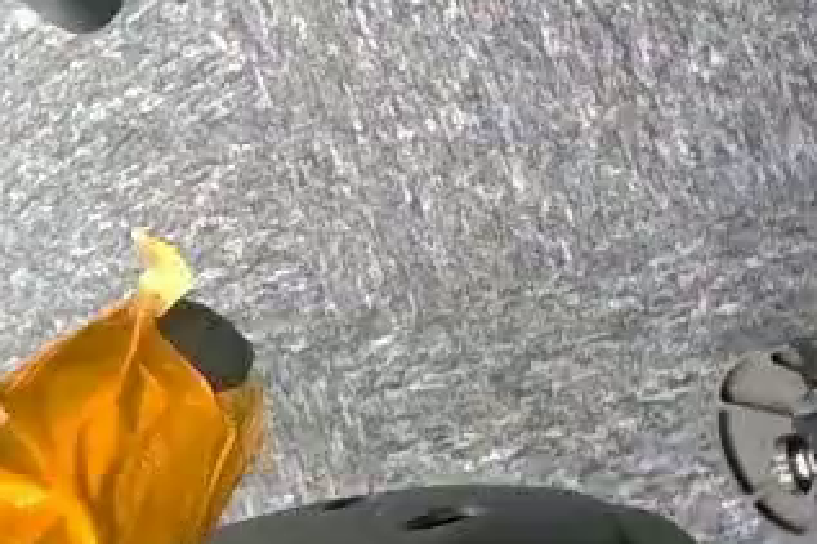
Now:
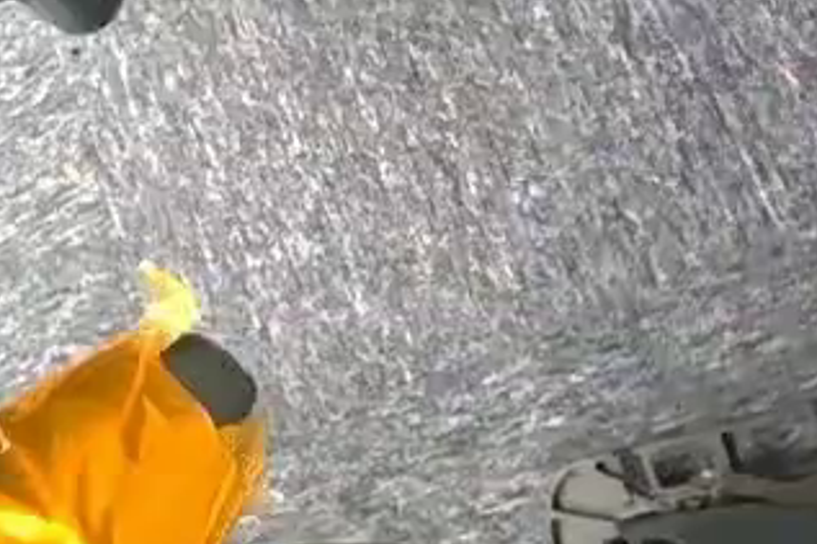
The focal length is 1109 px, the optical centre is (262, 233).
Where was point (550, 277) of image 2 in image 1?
[729, 153]
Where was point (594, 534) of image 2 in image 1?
[766, 429]
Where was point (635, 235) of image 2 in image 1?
out of view
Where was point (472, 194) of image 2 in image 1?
[645, 63]
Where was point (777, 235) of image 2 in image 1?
out of view
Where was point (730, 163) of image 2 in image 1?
out of view
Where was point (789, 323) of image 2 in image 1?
out of view
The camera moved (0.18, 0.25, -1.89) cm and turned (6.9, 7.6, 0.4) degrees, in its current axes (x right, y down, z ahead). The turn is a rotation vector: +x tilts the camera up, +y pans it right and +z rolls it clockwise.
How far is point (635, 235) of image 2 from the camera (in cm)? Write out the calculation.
Same point in image 1: out of view, so can't triangulate
Depth by eye ≈ 47.4 cm
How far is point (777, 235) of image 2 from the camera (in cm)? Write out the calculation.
Same point in image 1: out of view, so can't triangulate
Depth by eye ≈ 44.3 cm
